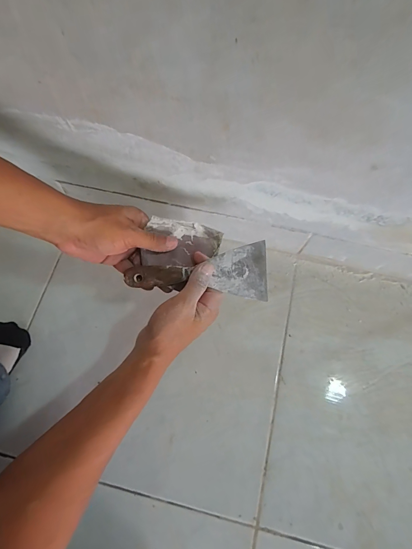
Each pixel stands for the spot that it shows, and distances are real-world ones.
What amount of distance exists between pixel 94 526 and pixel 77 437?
0.20 m

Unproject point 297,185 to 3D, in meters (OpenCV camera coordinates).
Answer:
(0.106, -0.104, 0.351)

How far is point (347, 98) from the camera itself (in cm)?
24.0

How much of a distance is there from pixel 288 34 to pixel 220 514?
0.52 metres

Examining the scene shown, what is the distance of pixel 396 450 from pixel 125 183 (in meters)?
0.54

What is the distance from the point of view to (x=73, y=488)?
0.26m

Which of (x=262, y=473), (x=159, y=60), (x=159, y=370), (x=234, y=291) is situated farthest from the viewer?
(x=262, y=473)

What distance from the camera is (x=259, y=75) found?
0.24 meters

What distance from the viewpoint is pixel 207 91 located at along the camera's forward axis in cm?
26.7

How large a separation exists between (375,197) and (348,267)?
0.20 m

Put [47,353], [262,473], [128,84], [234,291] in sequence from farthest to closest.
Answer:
[47,353] → [262,473] → [234,291] → [128,84]

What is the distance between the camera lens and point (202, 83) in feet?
0.86

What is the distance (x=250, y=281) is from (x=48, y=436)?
0.864ft

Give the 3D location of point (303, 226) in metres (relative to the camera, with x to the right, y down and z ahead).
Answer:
(0.141, -0.069, 0.434)

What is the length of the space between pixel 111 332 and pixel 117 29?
391mm

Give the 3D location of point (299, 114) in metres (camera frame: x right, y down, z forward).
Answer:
(0.081, -0.139, 0.262)

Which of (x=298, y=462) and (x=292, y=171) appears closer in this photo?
(x=292, y=171)

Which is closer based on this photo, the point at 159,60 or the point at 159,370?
the point at 159,60

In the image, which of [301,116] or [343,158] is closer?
[301,116]

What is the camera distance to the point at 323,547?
39.0cm

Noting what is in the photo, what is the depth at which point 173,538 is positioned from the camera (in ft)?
1.29

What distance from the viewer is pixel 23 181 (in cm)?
28.6

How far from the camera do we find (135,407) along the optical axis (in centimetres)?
30.7
